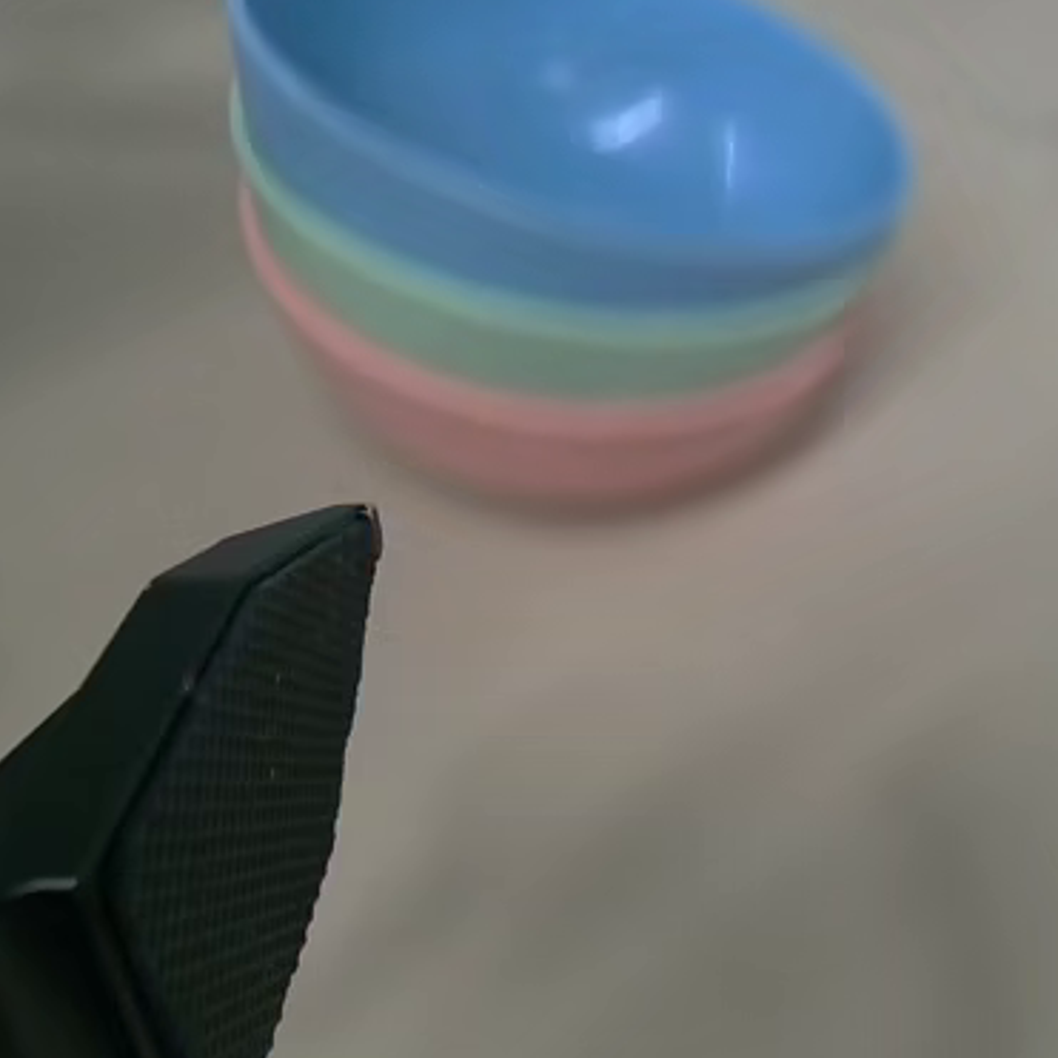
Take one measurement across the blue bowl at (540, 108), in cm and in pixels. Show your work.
Actual size ≈ 13.8 cm
Opposite edges: (236, 42), (908, 188)
Apparent size = √((908 − 236)² + (188 − 42)²) = 688 px
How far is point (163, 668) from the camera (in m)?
0.067
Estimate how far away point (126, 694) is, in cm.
6.6
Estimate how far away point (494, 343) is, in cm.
19.5
